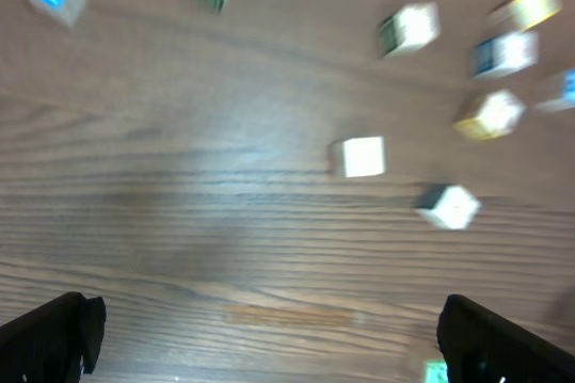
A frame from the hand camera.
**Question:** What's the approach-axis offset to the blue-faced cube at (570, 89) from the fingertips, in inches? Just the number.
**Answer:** 10.7

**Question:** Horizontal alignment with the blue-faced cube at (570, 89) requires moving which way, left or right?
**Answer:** right

